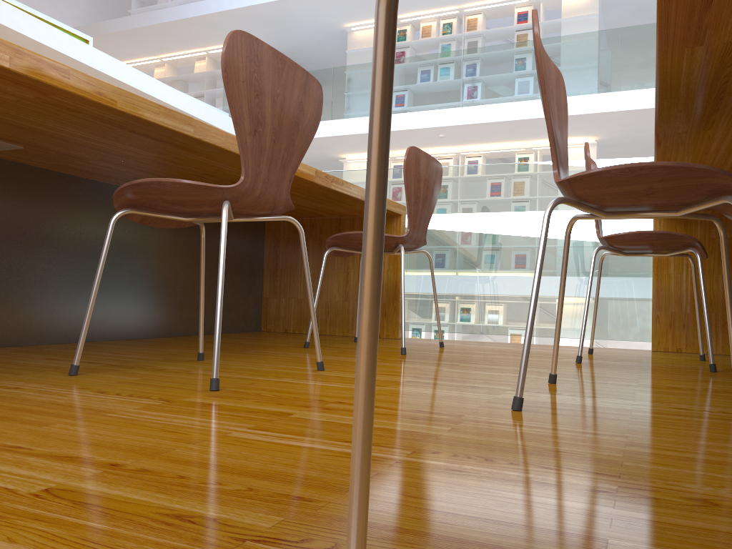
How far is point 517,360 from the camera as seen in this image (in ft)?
6.42

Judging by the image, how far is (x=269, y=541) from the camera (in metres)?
0.46

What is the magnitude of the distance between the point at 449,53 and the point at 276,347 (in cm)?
668

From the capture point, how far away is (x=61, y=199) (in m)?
2.06

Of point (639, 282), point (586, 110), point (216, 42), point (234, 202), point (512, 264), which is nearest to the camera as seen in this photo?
point (234, 202)

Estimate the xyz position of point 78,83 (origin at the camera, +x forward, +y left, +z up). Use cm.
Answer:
(124, 56, 37)

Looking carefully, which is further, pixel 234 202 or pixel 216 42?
pixel 216 42

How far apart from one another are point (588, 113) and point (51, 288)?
648 centimetres

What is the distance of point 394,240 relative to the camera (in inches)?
84.8

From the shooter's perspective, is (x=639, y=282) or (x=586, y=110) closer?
(x=639, y=282)

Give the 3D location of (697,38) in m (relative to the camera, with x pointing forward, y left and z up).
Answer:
(0.89, -0.47, 0.33)

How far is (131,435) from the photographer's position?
2.55ft

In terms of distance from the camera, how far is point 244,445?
743 mm

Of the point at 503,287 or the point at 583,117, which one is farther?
the point at 583,117

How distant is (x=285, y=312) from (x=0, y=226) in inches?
56.1

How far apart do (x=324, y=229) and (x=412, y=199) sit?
916 mm

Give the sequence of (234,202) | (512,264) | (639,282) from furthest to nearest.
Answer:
(512,264), (639,282), (234,202)

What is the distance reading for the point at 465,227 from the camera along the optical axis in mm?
2881

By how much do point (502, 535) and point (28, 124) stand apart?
56.3 inches

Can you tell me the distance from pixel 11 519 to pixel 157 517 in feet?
0.35

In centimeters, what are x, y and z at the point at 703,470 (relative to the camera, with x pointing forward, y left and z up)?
(69, -37, -21)

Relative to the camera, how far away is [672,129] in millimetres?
1355

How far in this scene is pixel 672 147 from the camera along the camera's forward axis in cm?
151
